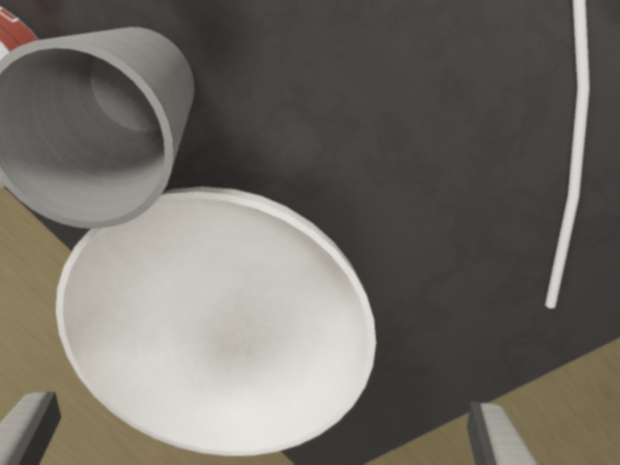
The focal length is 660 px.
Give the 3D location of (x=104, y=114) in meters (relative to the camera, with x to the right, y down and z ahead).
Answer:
(-0.096, -0.055, 0.309)

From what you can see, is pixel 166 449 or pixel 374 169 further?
pixel 166 449

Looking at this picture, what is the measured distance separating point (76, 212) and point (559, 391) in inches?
10.81

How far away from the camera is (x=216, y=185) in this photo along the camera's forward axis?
0.33 meters

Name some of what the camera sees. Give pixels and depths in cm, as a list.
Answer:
- bowl [217,323]: 36.1 cm
- cup [87,123]: 29.7 cm

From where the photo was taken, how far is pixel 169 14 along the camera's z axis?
290mm

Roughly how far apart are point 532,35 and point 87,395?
31.7 centimetres

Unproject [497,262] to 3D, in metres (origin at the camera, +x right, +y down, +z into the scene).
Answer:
(0.094, 0.015, 0.335)

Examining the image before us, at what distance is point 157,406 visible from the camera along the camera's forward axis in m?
0.35

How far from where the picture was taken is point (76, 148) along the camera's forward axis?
284mm

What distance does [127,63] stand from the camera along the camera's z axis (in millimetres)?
225

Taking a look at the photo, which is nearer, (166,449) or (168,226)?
(168,226)

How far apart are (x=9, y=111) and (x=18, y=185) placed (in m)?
0.03

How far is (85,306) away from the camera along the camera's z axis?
32.9 centimetres

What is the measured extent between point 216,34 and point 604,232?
206 millimetres

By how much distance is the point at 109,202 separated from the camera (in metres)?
0.26

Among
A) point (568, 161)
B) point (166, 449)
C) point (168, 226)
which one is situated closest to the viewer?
point (568, 161)

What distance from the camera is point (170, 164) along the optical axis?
23.9cm
